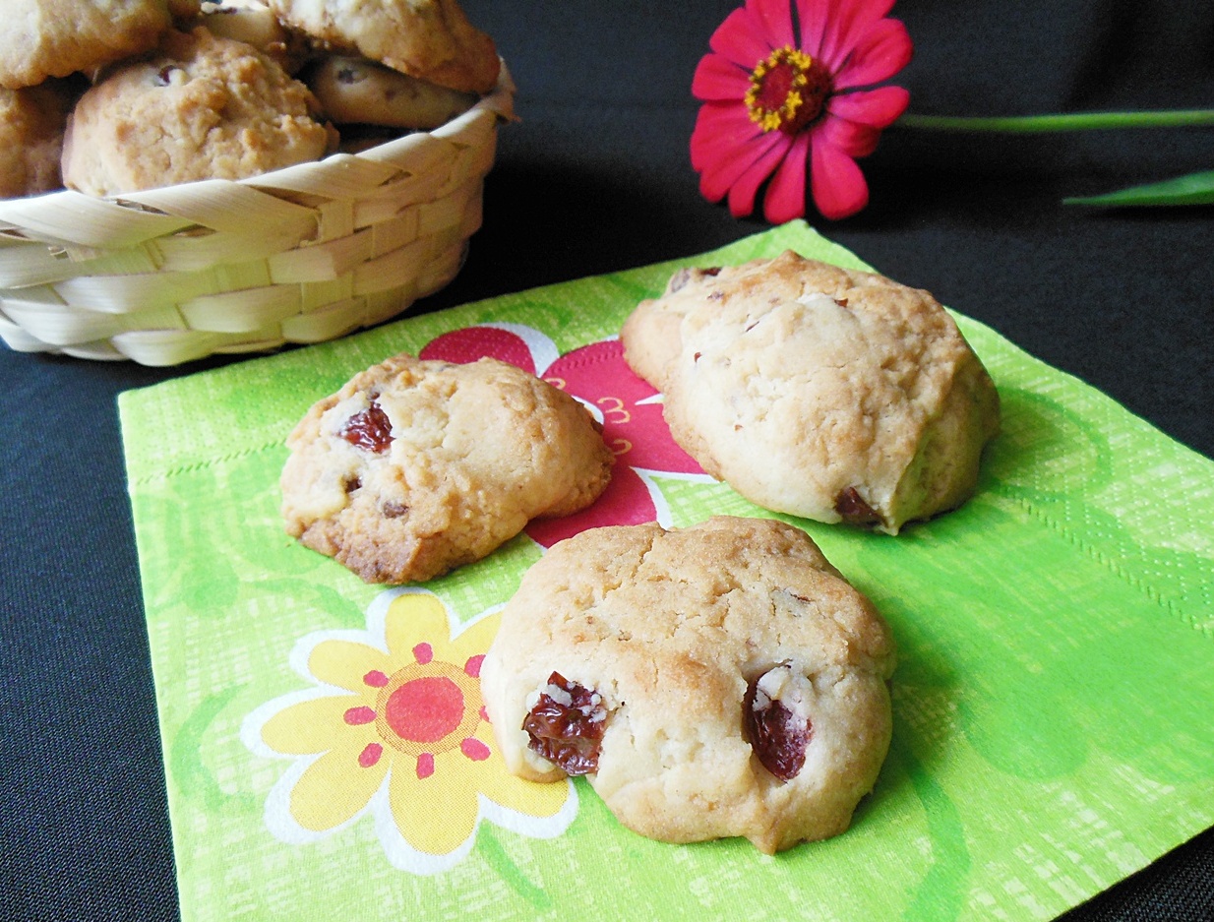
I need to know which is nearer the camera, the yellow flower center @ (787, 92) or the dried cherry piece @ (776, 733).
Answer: The dried cherry piece
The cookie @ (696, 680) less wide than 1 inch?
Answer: No
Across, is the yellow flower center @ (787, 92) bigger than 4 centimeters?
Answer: No
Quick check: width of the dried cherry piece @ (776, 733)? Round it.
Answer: About 1 centimeter
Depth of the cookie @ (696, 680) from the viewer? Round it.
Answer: About 21 centimeters
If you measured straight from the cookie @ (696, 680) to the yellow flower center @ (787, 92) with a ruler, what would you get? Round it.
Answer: About 19 centimeters
